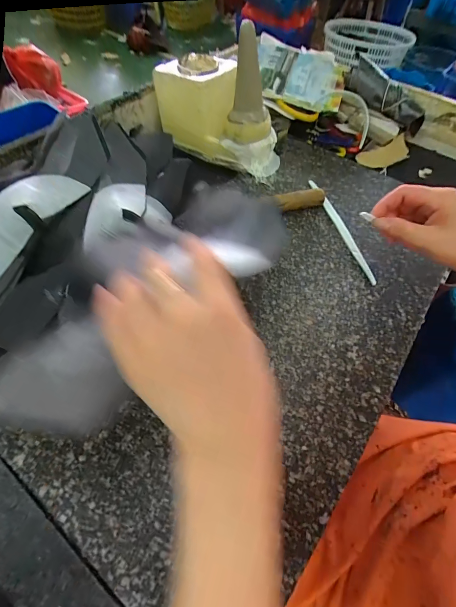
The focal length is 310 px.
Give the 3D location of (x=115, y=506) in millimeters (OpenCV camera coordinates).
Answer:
(-96, 173, 264)

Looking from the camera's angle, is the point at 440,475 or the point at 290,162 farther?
the point at 290,162

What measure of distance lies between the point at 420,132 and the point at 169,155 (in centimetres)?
46.8

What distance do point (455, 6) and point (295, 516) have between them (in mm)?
1803

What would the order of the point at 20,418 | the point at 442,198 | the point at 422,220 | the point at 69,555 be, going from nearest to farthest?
the point at 20,418
the point at 69,555
the point at 442,198
the point at 422,220

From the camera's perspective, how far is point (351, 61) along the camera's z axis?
491 mm

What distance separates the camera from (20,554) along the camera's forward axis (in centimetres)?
24.5

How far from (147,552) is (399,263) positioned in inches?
16.98

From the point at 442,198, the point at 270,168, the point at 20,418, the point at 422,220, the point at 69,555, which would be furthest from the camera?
the point at 270,168

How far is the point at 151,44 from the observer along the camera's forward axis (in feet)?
7.209

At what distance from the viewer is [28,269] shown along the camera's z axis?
0.338 metres

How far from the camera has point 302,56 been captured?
22.46 inches

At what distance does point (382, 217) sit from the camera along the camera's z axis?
322mm

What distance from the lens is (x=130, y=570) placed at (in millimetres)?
242

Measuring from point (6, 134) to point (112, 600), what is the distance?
134.6 centimetres

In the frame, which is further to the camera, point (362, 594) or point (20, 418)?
point (362, 594)

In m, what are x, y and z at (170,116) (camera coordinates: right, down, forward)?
(-0.096, -0.314, 0.518)

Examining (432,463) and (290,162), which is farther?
(290,162)

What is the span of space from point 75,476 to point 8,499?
0.180 ft

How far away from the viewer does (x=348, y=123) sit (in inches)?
23.13

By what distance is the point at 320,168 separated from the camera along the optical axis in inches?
20.97

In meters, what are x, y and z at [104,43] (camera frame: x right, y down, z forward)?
(-0.865, -1.821, 2.165)

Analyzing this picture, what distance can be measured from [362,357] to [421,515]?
0.538 feet
